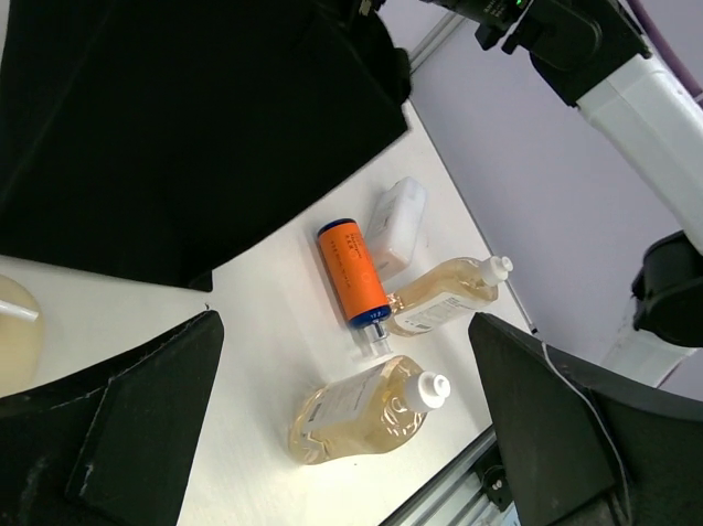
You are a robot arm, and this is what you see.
<question>Quick one: depth of the point at (396,219) (cm)? No need to be exact.</question>
<answer>59</answer>
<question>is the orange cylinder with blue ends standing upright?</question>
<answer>No, lying down</answer>
<question>Which one is farther, camera-wise: the spot at pixel (630,454) or the spot at pixel (255,79)?</question>
<answer>spot at pixel (255,79)</answer>
<question>Answer this for the image: the spot at pixel (493,72) closer to the camera than the spot at pixel (213,422)?</question>
<answer>No.</answer>
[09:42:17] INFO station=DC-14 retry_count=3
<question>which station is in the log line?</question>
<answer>DC-14</answer>
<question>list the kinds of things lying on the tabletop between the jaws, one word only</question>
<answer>Bottles</answer>
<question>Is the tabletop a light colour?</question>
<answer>Yes, whitish</answer>
